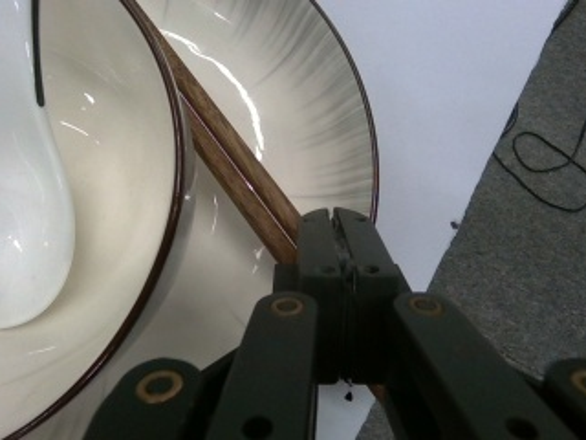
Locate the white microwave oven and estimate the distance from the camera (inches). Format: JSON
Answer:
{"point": null, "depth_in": null}
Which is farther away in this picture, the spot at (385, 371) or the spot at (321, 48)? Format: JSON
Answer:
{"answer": "spot at (321, 48)"}
